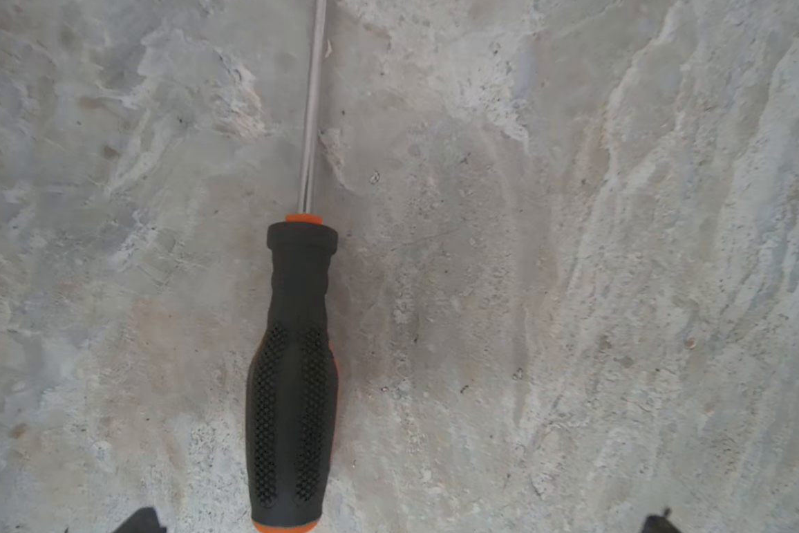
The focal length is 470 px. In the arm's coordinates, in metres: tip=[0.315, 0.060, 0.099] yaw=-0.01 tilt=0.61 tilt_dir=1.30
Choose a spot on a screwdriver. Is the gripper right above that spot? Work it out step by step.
Screwdriver: at (294, 368)
Going straight down, the gripper lands at: (374, 435)
Offset right in the image: about -0.028 m
Offset up in the image: about 0.027 m
Image right, in the arm's axes = (cos(yaw), sin(yaw)) = (cos(-0.01), sin(-0.01)) = (1.000, -0.010)
Image up, in the arm's axes = (-sin(yaw), cos(yaw)) = (0.010, 1.000)
Move = offset right * image right + offset up * image up = -0.028 * (1.000, -0.010) + 0.027 * (0.010, 1.000) = (-0.028, 0.027) m
Target = tip + move = (0.315, 0.060) + (-0.028, 0.027) = (0.287, 0.087) m
Distance to move = sqrt((-0.028)^2 + 0.027^2) = 0.039 m
Lined up (within 0.02 m)? 0.039 >= 0.02, so no
